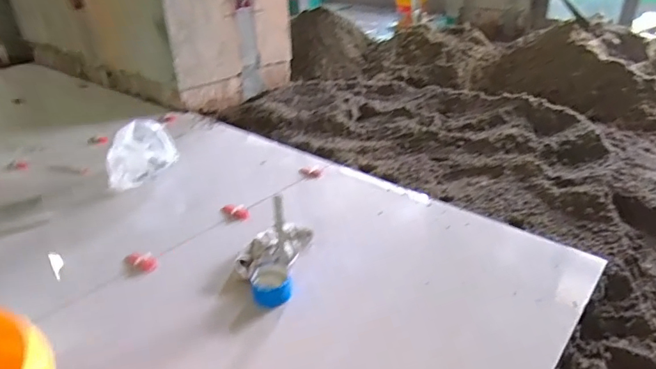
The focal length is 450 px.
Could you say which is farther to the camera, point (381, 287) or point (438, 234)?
point (438, 234)

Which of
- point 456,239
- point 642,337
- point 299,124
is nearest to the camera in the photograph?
point 642,337

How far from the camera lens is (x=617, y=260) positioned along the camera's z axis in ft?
3.142

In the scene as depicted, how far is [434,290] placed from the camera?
2.906ft

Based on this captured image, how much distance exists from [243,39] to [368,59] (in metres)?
0.721

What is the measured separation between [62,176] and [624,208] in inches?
58.21

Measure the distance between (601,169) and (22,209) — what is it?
158.6cm

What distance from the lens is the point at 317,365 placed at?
77.8 centimetres

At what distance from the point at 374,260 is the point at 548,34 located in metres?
1.879

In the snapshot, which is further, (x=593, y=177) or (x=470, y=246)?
(x=593, y=177)

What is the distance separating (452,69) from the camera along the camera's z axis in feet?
7.421

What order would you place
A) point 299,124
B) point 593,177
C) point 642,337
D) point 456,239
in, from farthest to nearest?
point 299,124
point 593,177
point 456,239
point 642,337

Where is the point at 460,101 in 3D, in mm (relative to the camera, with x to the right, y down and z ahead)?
(534, -335, 1812)

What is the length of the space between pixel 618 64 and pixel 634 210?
3.863 ft

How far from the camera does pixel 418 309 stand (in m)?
0.862

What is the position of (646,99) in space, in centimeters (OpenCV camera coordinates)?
(130.6, -35.0, 183.3)

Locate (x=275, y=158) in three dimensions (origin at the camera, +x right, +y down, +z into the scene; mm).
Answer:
(-167, -85, 1433)

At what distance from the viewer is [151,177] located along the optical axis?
1330 millimetres

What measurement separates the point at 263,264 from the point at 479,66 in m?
1.805

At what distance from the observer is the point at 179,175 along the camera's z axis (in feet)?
4.506

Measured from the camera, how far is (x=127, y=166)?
128.0 centimetres

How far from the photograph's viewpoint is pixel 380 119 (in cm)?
172.1
